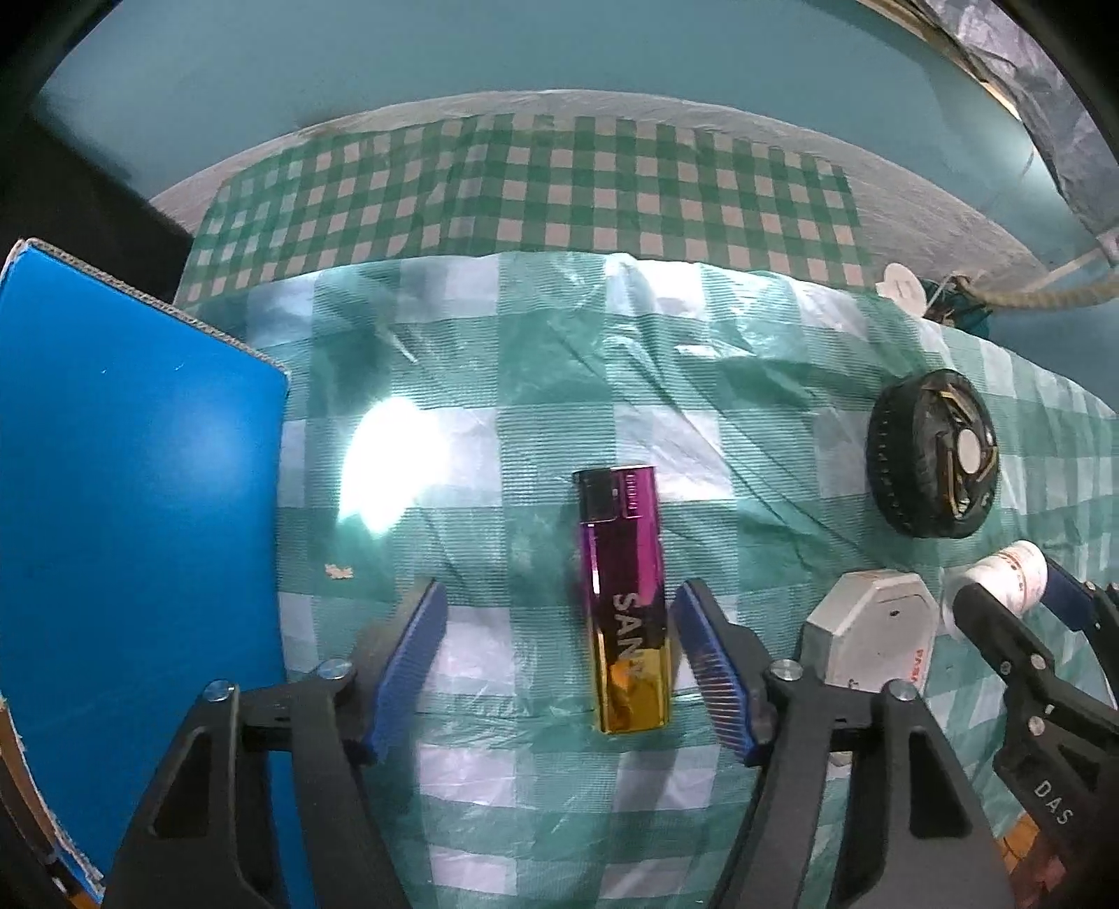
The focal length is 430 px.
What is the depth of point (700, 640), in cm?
9.4
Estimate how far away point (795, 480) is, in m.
0.121
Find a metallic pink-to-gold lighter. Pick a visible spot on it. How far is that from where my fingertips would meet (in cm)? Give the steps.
Where the fingertips would meet: pixel (555, 582), depth ≈ 13.1 cm
Metallic pink-to-gold lighter: pixel (624, 602), depth ≈ 11.0 cm
Ahead = object depth - fingertip depth = 11.0 - 13.1 = -2.1 cm
Right of the fingertips ≈ 1.8 cm
Down from the fingertips ≈ 0.0 cm
Distance = √(ahead² + right² + down²) = √((-2.1)² + 1.8² + 0.0²) = 2.8 cm
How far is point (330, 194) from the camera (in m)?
0.503
